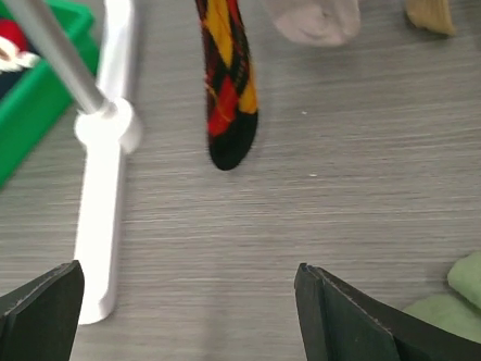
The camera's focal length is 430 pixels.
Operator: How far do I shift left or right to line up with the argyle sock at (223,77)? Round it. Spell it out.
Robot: Two centimetres to the right.
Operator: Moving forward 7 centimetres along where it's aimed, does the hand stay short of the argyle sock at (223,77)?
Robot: Yep.
